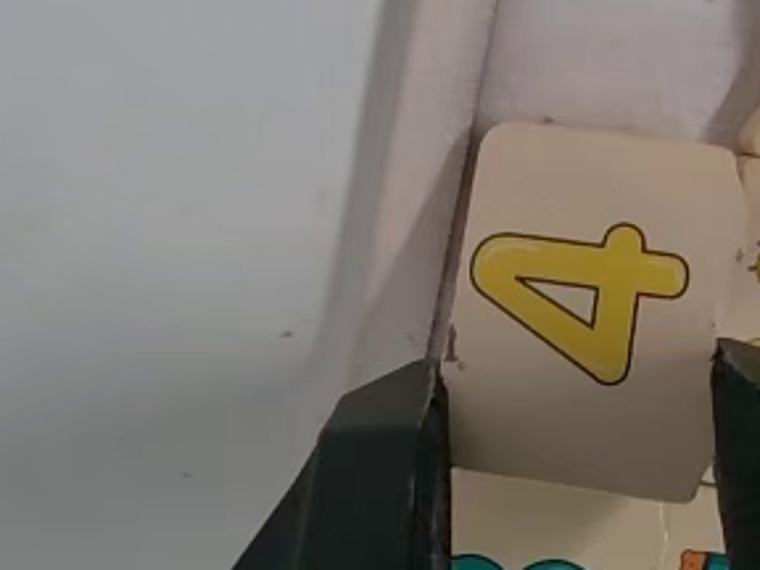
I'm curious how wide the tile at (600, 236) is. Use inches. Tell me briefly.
Just about 1.0 in.
